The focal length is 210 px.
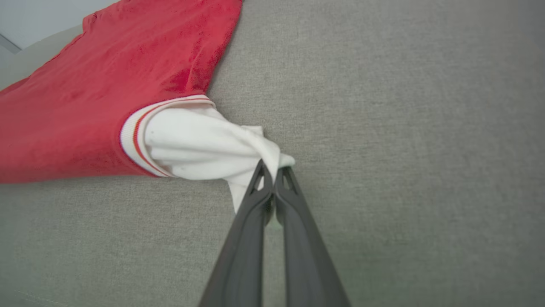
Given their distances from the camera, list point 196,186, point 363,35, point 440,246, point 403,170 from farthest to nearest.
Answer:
point 363,35
point 196,186
point 403,170
point 440,246

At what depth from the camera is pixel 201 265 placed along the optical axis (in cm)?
14.6

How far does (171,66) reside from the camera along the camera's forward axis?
0.741 ft

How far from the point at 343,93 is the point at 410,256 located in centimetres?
12.5

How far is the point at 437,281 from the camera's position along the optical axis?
0.372 feet

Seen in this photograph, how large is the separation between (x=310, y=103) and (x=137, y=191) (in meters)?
0.17

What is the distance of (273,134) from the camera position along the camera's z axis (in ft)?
0.56

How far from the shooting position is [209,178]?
0.490ft

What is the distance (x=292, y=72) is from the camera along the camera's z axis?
194mm

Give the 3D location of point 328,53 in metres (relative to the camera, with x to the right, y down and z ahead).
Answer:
(0.054, -0.092, 0.196)

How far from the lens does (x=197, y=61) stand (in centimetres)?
21.1

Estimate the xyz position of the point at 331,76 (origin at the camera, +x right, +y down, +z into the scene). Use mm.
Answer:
(53, -66, 183)

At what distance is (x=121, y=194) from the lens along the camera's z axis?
0.18 meters

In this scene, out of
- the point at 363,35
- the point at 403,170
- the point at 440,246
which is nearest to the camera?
the point at 440,246

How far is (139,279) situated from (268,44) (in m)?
0.24

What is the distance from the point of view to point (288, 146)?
6.43 inches

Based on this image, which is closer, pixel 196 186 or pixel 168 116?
pixel 168 116

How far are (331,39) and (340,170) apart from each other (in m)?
0.14

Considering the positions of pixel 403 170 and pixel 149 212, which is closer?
pixel 403 170

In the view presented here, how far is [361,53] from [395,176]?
11.7 centimetres

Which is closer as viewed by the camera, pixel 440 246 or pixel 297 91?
pixel 440 246

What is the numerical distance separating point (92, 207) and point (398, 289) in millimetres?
249

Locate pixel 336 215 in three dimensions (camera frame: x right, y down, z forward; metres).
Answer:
(0.043, 0.043, 0.139)
